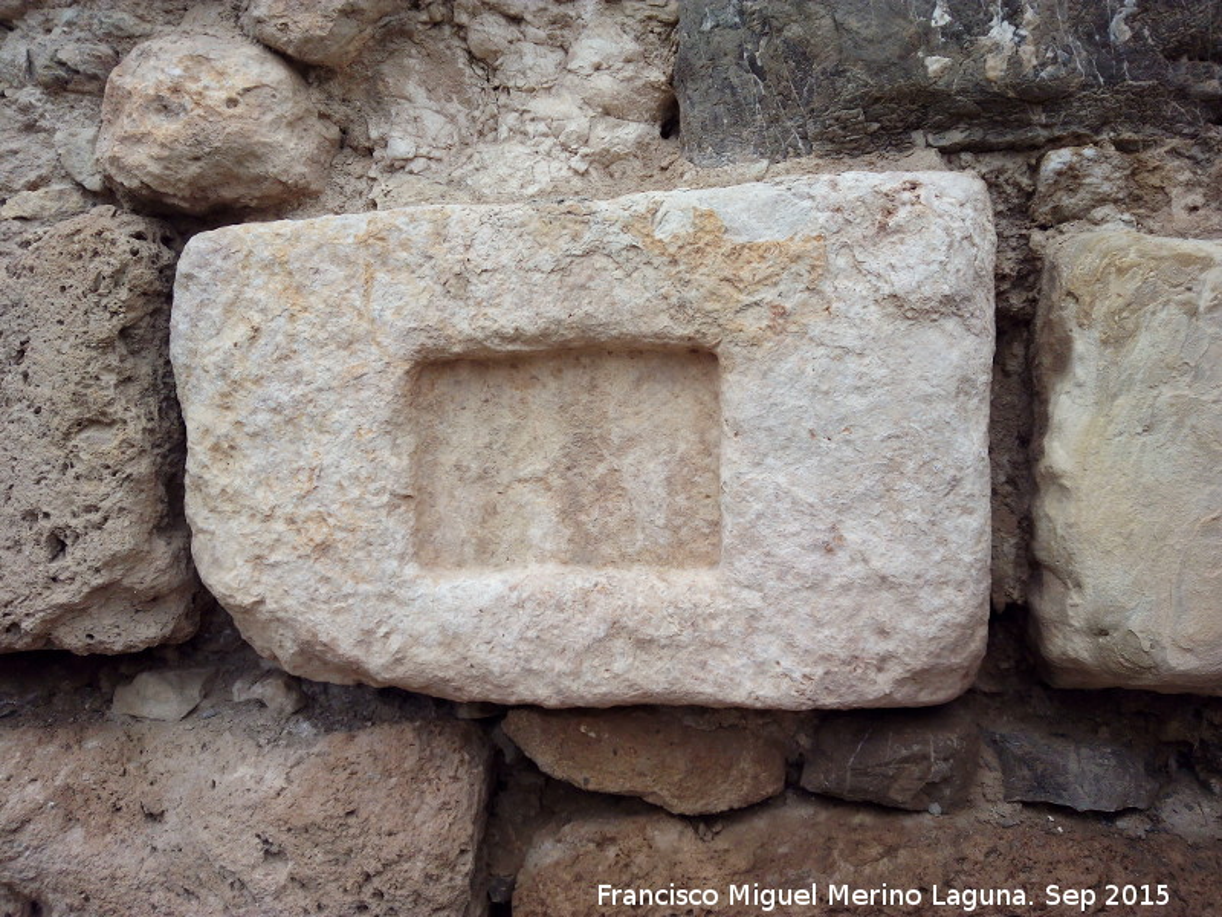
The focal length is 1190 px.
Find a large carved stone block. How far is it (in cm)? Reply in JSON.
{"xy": [605, 442], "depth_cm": 74.3}
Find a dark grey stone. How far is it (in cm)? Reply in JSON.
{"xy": [1074, 772], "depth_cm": 75.1}
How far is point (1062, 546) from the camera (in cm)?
70.0
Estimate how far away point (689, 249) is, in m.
0.690
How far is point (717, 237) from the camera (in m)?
0.687
